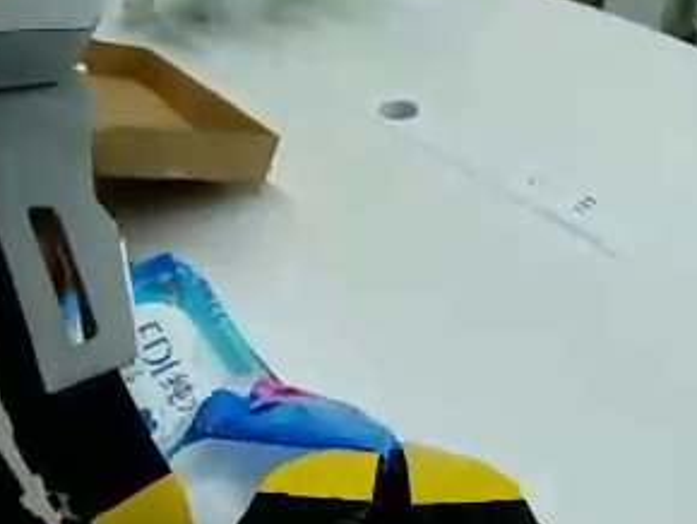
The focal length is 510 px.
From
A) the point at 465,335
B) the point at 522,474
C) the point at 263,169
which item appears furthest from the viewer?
the point at 263,169

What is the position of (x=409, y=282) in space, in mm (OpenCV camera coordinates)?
(40, 14, 330)

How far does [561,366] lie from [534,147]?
240 millimetres

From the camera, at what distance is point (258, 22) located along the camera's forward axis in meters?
0.729

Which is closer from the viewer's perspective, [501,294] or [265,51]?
[501,294]

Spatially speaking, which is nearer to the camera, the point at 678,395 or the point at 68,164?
the point at 68,164

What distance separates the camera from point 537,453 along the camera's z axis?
0.780ft

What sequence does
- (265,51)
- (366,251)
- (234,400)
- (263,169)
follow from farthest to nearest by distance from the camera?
(265,51)
(263,169)
(366,251)
(234,400)

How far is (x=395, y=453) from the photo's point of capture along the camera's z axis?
0.116 m

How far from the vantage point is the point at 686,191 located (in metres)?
0.384

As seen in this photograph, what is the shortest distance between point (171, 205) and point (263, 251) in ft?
0.336

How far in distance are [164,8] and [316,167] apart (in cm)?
67.7

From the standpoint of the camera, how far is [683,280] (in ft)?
1.020

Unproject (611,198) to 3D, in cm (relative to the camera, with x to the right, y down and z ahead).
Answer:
(21.9, -4.9, 38.1)

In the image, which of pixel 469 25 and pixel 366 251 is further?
pixel 469 25

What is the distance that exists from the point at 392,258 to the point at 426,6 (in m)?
0.607

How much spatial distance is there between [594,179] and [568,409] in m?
0.234

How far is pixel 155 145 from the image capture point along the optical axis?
0.305 metres

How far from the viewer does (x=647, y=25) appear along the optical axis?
2.365 m

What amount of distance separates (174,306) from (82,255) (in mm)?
198

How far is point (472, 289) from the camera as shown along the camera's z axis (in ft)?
1.056

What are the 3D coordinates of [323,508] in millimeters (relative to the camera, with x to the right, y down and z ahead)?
(-5, 42, 80)

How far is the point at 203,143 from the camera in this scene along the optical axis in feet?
1.087
